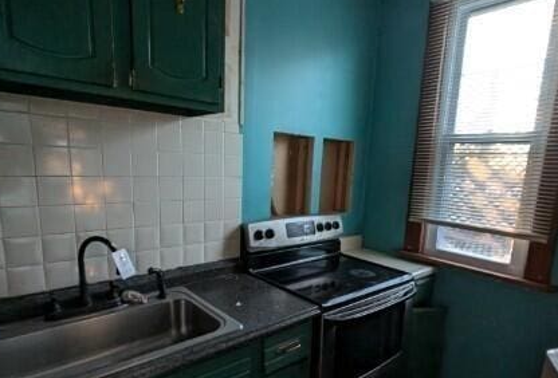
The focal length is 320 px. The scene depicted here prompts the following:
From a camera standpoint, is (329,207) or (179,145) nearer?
(179,145)

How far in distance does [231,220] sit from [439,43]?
5.33ft

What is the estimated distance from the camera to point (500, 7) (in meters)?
1.68

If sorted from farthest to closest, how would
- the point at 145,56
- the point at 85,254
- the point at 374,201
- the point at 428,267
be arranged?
the point at 374,201
the point at 428,267
the point at 85,254
the point at 145,56

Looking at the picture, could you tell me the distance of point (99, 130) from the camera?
4.36ft

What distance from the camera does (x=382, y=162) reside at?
223 cm

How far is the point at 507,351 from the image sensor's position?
1.65 meters

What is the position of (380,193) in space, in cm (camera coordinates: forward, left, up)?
(225, -73, -4)

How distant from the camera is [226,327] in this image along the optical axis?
113cm

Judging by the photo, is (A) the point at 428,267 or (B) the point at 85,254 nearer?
(B) the point at 85,254

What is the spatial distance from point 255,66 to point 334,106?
0.62 meters

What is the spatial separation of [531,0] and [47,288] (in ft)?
8.40

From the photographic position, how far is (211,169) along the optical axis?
1622mm

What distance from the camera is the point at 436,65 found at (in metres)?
1.92

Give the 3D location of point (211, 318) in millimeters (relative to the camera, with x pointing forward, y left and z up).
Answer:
(1250, 258, -505)

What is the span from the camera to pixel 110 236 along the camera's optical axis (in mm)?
1382

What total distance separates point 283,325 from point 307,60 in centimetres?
146

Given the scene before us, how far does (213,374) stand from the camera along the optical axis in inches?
41.7

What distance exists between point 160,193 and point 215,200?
0.27 m

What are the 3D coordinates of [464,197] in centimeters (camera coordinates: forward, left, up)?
(181, -110, -5)

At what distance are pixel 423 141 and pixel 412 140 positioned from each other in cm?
8

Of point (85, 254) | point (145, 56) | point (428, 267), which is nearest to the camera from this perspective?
point (145, 56)

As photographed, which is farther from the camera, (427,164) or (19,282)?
(427,164)
